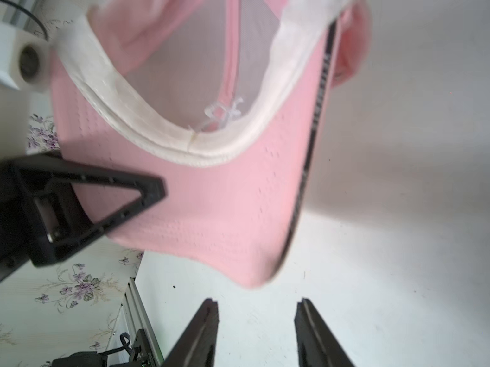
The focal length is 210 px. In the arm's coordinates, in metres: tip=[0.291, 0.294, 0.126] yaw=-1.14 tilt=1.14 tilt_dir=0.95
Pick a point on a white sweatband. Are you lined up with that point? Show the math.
White sweatband: at (143, 108)
Spot straight below the gripper: (367, 306)
Error right in the image ≈ -0.052 m
Error up in the image ≈ 0.111 m
Image right, in the arm's axes = (cos(yaw), sin(yaw)) = (cos(-1.14), sin(-1.14)) = (0.418, -0.909)
Image up, in the arm's axes = (-sin(yaw), cos(yaw)) = (0.909, 0.418)
Move = error right × image right + error up × image up = -0.052 × (0.418, -0.909) + 0.111 × (0.909, 0.418) = (0.079, 0.094) m
Target = tip + move = (0.291, 0.294) + (0.079, 0.094) = (0.370, 0.388) m
Distance to move = √(0.079² + 0.094²) = 0.123 m
Lined up (within 0.02 m)? 0.123 ≥ 0.02, so no
